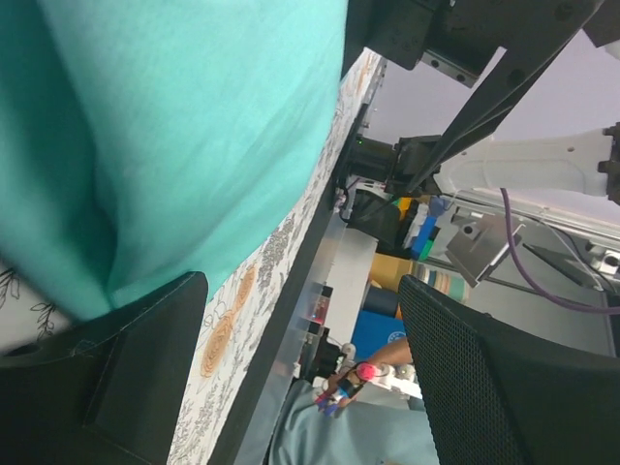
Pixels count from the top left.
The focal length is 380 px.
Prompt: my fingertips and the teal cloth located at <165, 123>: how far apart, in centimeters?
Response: 8.7 cm

